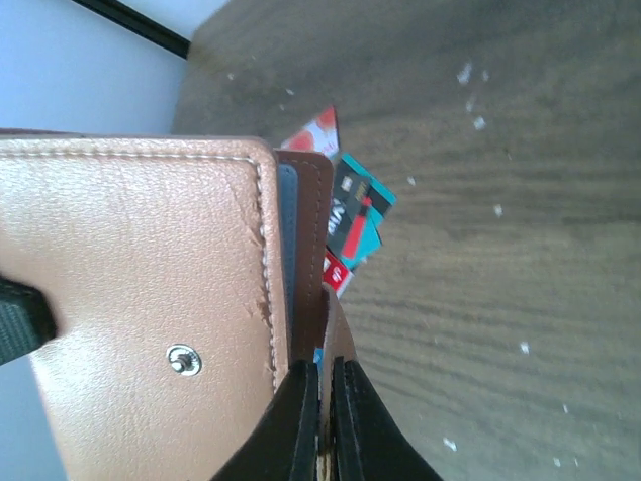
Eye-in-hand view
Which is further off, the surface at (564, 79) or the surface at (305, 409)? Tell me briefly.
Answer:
The surface at (564, 79) is deeper.
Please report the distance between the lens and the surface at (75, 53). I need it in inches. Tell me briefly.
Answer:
Around 27.5 inches.
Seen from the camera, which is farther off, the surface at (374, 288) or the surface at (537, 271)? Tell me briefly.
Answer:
The surface at (374, 288), I'd say.
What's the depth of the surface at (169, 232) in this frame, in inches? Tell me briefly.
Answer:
3.0 inches from the camera.
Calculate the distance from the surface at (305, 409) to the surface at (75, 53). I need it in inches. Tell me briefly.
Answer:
approx 33.5 inches
